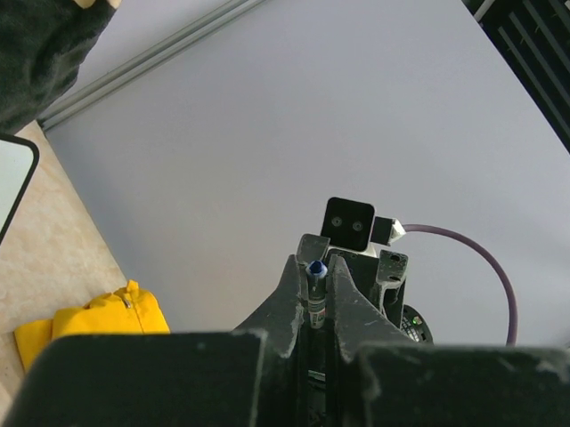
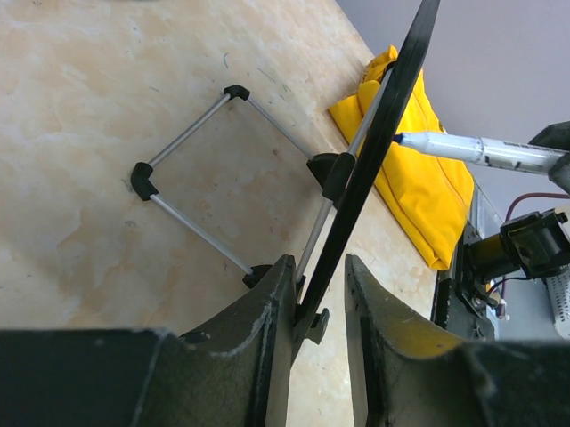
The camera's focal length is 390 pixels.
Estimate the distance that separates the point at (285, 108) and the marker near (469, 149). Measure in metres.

0.304 metres

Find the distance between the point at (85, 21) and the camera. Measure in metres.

0.279 metres

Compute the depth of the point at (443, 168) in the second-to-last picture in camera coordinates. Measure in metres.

0.808 metres

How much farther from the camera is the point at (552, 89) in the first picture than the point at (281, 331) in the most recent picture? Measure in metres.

2.154 metres

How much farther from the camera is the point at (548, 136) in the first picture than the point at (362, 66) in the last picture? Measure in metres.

0.151 metres

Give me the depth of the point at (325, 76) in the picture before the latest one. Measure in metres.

0.849 metres

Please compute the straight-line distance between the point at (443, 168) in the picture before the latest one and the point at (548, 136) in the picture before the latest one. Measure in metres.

0.243 metres

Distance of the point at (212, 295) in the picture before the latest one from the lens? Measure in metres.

0.845 metres

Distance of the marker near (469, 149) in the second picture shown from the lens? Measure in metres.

0.128 metres

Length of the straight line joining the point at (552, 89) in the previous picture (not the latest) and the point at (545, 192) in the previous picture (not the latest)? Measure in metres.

2.000 metres

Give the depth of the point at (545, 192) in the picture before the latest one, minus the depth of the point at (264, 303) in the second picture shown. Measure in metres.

0.684 metres

